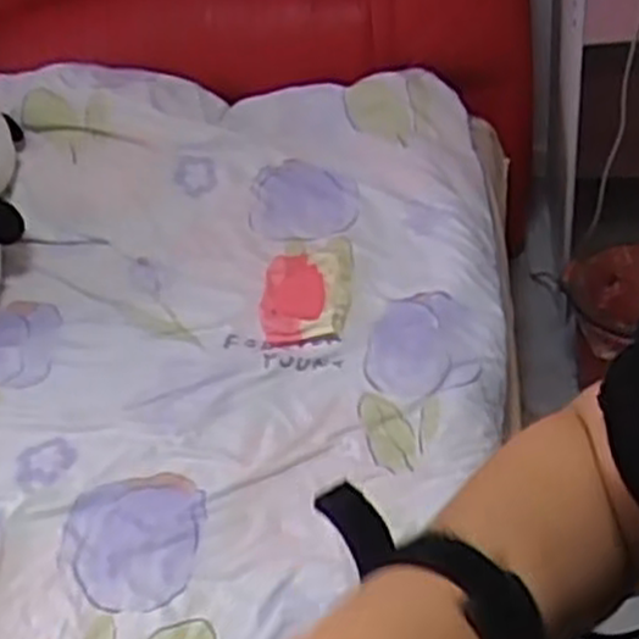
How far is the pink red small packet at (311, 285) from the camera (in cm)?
132.1
